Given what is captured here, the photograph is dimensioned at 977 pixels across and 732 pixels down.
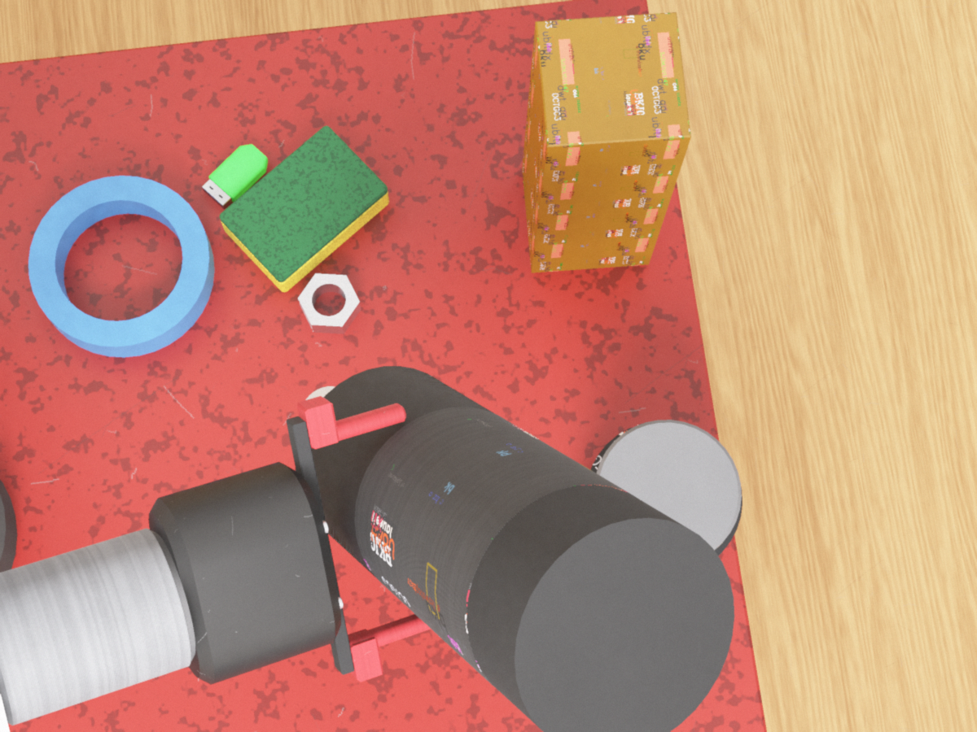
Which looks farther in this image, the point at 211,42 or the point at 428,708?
the point at 211,42

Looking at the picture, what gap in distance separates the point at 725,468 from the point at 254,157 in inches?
14.15

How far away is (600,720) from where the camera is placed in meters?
0.62

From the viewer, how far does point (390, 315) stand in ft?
3.50

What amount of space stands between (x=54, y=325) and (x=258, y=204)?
0.14 meters

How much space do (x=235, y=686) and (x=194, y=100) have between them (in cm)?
36.4

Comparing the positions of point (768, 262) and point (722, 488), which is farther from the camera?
point (768, 262)

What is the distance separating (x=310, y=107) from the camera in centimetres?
110.2

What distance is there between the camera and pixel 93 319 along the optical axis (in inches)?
40.94

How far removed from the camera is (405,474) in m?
0.70

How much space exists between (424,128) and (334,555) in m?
0.27

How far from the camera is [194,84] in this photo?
1105 mm

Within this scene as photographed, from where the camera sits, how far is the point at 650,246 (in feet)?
3.43

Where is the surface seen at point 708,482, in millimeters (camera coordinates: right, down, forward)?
(116, 62, 926)

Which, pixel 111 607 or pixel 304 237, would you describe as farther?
pixel 304 237

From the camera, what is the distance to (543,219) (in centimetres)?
98.1

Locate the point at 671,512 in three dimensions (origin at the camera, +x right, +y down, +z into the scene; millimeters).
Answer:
(96, 77, 922)
